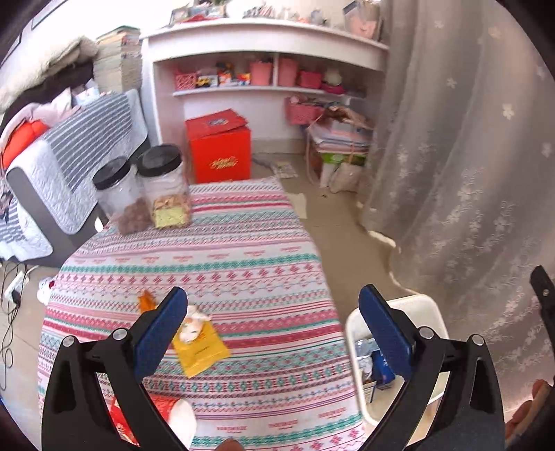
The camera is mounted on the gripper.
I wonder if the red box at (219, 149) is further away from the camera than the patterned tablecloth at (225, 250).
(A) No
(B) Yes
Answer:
B
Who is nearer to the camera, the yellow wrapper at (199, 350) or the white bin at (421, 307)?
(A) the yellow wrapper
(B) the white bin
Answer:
A
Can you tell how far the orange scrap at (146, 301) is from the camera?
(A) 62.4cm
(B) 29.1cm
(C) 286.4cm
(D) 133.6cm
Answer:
B
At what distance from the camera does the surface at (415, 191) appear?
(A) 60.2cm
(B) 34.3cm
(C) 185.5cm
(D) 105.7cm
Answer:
A
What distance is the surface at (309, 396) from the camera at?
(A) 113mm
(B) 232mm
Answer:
B
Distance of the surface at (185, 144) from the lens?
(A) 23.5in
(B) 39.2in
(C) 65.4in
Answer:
B
